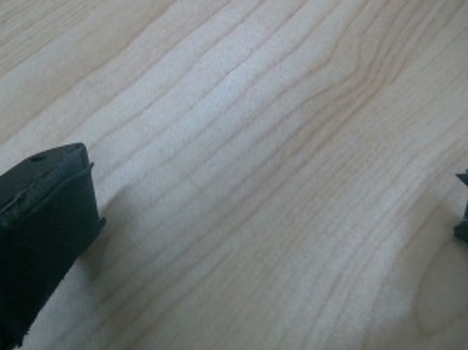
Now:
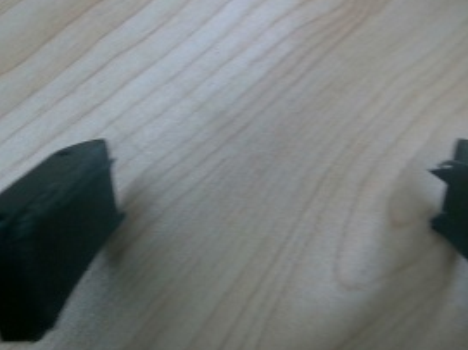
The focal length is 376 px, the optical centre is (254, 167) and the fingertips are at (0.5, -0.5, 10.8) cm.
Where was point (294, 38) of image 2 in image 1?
[303, 112]
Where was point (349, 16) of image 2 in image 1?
[362, 86]
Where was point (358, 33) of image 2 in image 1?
[372, 106]
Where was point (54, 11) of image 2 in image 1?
[43, 82]
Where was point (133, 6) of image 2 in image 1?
[128, 76]
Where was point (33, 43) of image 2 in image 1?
[19, 119]
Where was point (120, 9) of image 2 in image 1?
[113, 80]
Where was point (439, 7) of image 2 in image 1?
[458, 75]
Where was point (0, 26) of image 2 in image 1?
out of view
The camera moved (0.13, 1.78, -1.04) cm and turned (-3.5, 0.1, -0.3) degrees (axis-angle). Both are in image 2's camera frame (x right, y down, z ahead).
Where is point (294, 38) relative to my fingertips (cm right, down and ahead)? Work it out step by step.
Same point in image 1: (303, 112)
Lens distortion: small
Without the rotation = (303, 112) rotated by (3.5, -0.1, 0.3) degrees = (303, 89)
Parallax in y = 89 - 38 = 51 px
Pixels from centre = 89 - 167 = -78 px
Depth = (focal length * move down - pixels from centre * move ahead) / parallax = (376 * 1.78 - (-78) * (-1.04)) / 51 = (669.28 - 81.12) / 51 = 588.16 / 51 = 11.5 cm
Right of the camera = (x - centre x) * depth / focal length = (294 - 254) * 11.5 / 376 = 1.2 cm
Down from the camera = (y - centre y) * depth / focal length = (38 - 167) * 11.5 / 376 = -3.9 cm
From the fingertips = (right, down, depth) - fingertips = (1.2, -3.9, 11.5) - (0.5, -0.5, 10.8) = (0.7, -3.4, 0.7) cm
Between the fingers? no
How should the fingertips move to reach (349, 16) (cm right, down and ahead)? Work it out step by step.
Same point in image 1: (362, 86)
Lens distortion: small
Without the rotation = (362, 86) rotated by (3.5, -0.1, 0.3) degrees = (363, 62)
Parallax in y = 62 - 16 = 46 px
Pixels from centre = 62 - 167 = -105 px
Depth = (focal length * move down - pixels from centre * move ahead) / parallax = (376 * 1.78 - (-105) * (-1.04)) / 46 = (669.28 - 109.2) / 46 = 560.08 / 46 = 12.2 cm
Right of the camera = (x - centre x) * depth / focal length = (349 - 254) * 12.2 / 376 = 3.1 cm
Down from the camera = (y - centre y) * depth / focal length = (16 - 167) * 12.2 / 376 = -4.9 cm
From the fingertips = (right, down, depth) - fingertips = (3.1, -4.9, 12.2) - (0.5, -0.5, 10.8) = (2.6, -4.4, 1.4) cm
Between the fingers? no
